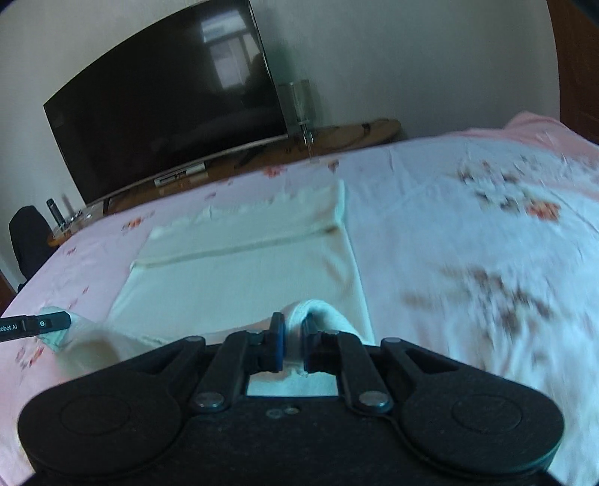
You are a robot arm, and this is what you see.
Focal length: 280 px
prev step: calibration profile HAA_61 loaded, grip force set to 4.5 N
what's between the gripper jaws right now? a fold of pale cloth
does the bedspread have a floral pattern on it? Yes, there are flower prints on it.
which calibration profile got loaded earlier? HAA_61
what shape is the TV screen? It's a wide rectangle.
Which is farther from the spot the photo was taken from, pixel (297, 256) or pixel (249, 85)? pixel (249, 85)
